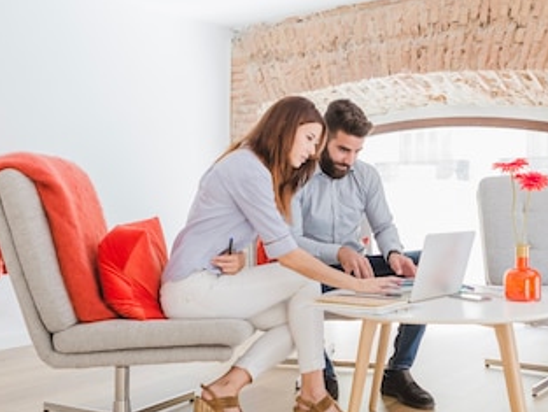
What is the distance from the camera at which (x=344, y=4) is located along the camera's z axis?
5.39 metres

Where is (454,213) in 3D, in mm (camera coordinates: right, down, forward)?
(1455, 56, 5965)

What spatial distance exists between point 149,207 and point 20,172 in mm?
3117

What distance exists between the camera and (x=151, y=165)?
18.0 feet

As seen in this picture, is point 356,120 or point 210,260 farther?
point 356,120

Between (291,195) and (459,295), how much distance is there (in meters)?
0.68

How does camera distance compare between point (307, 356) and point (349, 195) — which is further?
point (349, 195)

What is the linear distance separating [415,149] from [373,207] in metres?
2.98

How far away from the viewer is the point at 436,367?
3594 mm

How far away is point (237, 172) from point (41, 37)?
2.84 metres

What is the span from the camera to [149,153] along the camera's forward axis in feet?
17.9

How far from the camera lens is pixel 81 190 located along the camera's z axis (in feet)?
8.73

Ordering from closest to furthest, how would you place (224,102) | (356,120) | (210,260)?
(210,260), (356,120), (224,102)

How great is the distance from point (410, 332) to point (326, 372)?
417 mm

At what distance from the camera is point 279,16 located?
573cm

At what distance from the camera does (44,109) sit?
478 centimetres

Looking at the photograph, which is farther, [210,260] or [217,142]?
[217,142]

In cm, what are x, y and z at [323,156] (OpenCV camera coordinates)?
(21, -21, 317)

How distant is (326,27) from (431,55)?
3.05ft

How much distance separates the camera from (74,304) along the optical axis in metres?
2.43

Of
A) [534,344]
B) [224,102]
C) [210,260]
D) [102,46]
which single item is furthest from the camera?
[224,102]

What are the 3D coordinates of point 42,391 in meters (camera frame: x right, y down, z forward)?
(-0.98, 0.79, 3.30)

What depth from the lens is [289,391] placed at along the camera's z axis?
3.17 m
